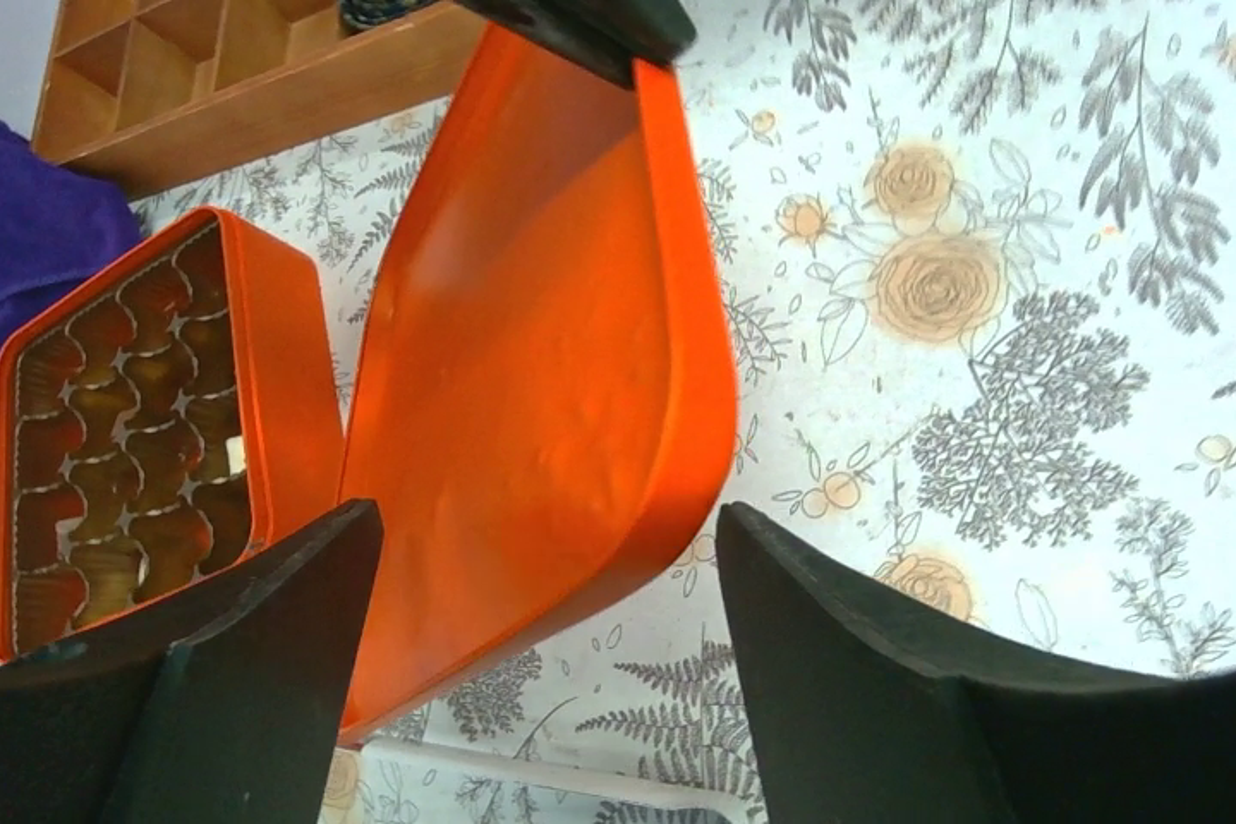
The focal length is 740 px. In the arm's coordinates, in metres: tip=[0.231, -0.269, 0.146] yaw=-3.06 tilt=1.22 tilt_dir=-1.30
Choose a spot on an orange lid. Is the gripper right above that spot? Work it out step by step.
Orange lid: pixel (543, 419)
Spot straight below the gripper: (549, 512)
Error right in the image ≈ 0.008 m
Error up in the image ≈ 0.013 m
Image right, in the arm's axes = (cos(yaw), sin(yaw)) = (cos(-3.06), sin(-3.06)) = (-0.997, -0.082)
Image up, in the arm's axes = (-sin(yaw), cos(yaw)) = (0.082, -0.997)
Move = error right * image right + error up * image up = 0.008 * (-0.997, -0.082) + 0.013 * (0.082, -0.997) = (-0.007, -0.014) m
Goal = tip + move = (0.231, -0.269) + (-0.007, -0.014) = (0.224, -0.283) m
Length of the move = sqrt((-0.007)^2 + (-0.014)^2) = 0.016 m
Lined up (within 0.02 m)? 0.016 < 0.02, so yes
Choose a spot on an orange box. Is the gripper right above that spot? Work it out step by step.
Orange box: pixel (169, 433)
Spot straight below the gripper: (549, 512)
Error right in the image ≈ -0.254 m
Error up in the image ≈ 0.073 m
Image right, in the arm's axes = (cos(yaw), sin(yaw)) = (cos(-3.06), sin(-3.06)) = (-0.997, -0.082)
Image up, in the arm's axes = (-sin(yaw), cos(yaw)) = (0.082, -0.997)
Move = error right * image right + error up * image up = -0.254 * (-0.997, -0.082) + 0.073 * (0.082, -0.997) = (0.259, -0.052) m
Goal = tip + move = (0.231, -0.269) + (0.259, -0.052) = (0.490, -0.321) m
Length of the move = sqrt(0.259^2 + (-0.052)^2) = 0.264 m
Lined up (within 0.02 m)? 0.264 >= 0.02, so no
